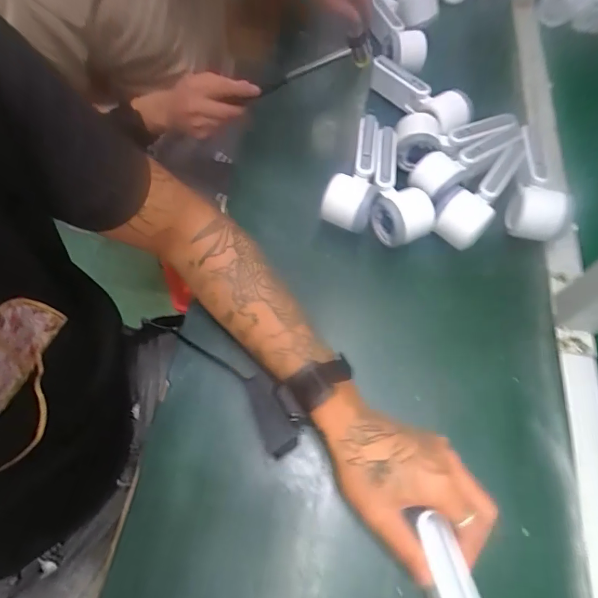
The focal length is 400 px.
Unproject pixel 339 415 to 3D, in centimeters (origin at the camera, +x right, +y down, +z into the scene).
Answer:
(3.4, 9.7, 33.2)

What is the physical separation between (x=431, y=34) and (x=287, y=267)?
444 mm

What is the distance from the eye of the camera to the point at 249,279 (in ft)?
1.193

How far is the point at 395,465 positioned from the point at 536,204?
1.087 feet

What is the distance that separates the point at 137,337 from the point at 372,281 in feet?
1.118

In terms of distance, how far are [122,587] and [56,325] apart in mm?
223

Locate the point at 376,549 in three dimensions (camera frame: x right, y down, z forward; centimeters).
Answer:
(6.7, 21.6, 34.3)

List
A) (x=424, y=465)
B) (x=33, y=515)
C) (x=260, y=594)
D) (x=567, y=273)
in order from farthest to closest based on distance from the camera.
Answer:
(x=567, y=273)
(x=33, y=515)
(x=260, y=594)
(x=424, y=465)

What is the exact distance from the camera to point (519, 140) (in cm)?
48.0

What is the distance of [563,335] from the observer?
42.6 centimetres

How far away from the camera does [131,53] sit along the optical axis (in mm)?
617

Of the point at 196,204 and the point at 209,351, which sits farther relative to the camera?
the point at 209,351

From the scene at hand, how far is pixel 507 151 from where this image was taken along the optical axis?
47.6 centimetres

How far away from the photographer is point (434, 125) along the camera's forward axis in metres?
0.485

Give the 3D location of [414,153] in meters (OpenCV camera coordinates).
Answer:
(0.142, -0.179, 0.489)

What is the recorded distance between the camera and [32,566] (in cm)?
43.9

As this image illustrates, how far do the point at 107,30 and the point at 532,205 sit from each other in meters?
0.613

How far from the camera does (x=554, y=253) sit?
0.460m

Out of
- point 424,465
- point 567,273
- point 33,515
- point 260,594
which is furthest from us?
point 567,273

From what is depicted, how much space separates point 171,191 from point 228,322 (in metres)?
0.128

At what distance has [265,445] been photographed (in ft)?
1.232

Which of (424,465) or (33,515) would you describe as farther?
(33,515)

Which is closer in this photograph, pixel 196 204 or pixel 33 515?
pixel 196 204
